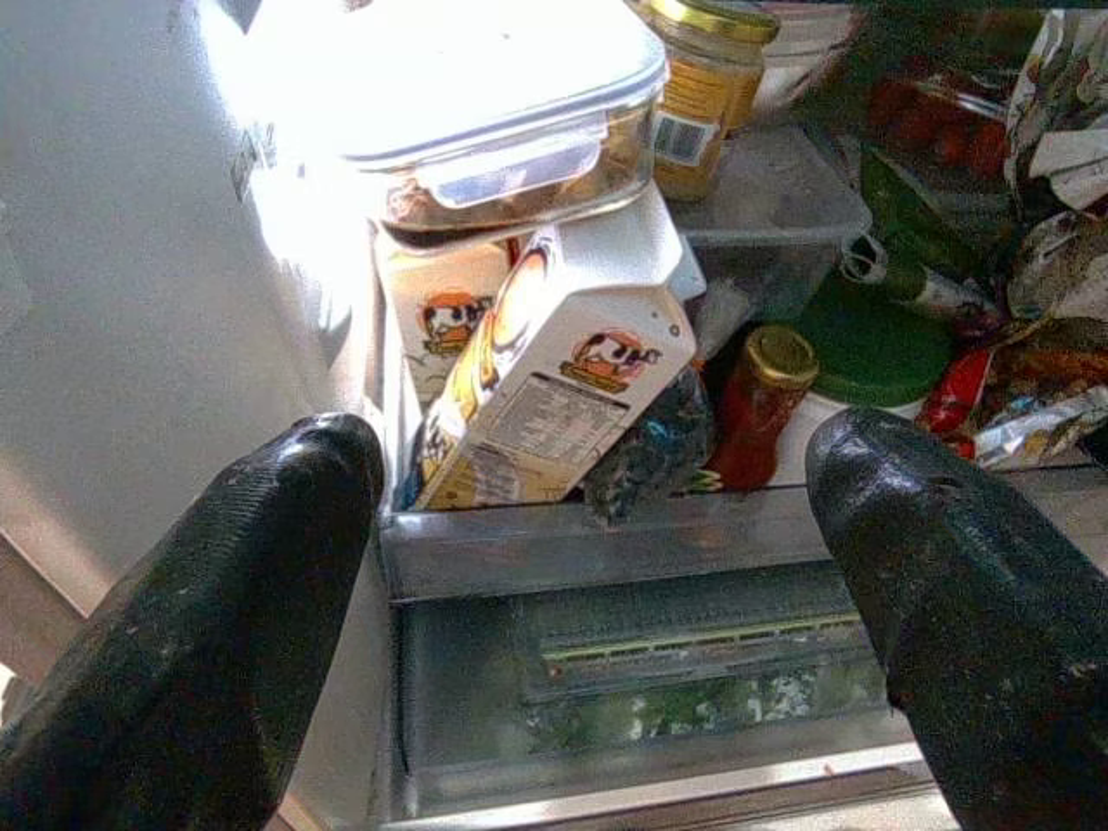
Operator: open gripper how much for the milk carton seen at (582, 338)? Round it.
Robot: 9 centimetres.
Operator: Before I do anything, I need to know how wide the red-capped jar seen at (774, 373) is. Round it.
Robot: 4 centimetres.
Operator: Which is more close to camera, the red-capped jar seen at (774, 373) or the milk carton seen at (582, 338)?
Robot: The milk carton.
